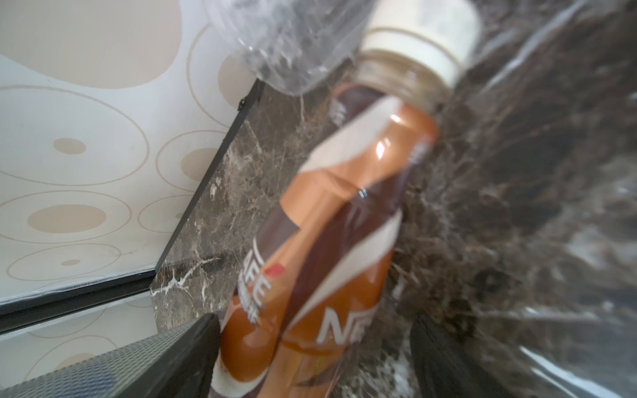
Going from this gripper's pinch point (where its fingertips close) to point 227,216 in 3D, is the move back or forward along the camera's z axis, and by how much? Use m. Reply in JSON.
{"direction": "forward", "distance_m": 0.109}

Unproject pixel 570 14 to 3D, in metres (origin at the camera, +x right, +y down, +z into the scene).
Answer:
(0.075, -0.051, 0.065)

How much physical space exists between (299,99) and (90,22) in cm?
12.8

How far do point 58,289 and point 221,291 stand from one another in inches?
13.19

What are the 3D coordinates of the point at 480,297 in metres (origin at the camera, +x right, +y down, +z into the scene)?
(0.061, 0.034, 0.083)

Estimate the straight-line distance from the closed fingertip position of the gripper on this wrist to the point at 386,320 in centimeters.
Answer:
3.8

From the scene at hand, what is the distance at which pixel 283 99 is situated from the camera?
14.7cm

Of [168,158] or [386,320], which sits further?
[168,158]

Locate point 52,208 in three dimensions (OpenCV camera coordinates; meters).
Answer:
(-0.264, 0.009, 0.223)

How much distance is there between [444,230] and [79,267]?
0.466m

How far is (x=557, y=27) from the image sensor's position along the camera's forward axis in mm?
67

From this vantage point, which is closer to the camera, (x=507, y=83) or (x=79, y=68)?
(x=507, y=83)

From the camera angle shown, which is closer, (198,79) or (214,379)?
(214,379)

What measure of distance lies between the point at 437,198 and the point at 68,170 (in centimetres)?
29.1

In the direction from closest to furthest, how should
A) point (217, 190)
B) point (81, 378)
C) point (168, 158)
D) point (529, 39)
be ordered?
1. point (529, 39)
2. point (81, 378)
3. point (217, 190)
4. point (168, 158)

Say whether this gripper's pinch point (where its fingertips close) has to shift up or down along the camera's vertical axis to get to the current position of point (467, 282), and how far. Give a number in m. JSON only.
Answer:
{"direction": "up", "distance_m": 0.021}

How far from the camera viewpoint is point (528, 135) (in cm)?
7.2

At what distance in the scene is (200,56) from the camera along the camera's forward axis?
169 millimetres

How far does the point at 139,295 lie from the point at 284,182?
0.456 m

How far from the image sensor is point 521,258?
0.075m

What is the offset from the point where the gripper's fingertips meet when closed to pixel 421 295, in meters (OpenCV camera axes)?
(0.047, -0.012, 0.003)

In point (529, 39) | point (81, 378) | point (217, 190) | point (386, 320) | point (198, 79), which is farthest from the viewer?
point (217, 190)

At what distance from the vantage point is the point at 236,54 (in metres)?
0.178

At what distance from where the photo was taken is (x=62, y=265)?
30.2 centimetres

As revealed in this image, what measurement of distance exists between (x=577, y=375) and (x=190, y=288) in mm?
310

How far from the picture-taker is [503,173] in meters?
0.077

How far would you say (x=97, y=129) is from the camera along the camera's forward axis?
180 millimetres
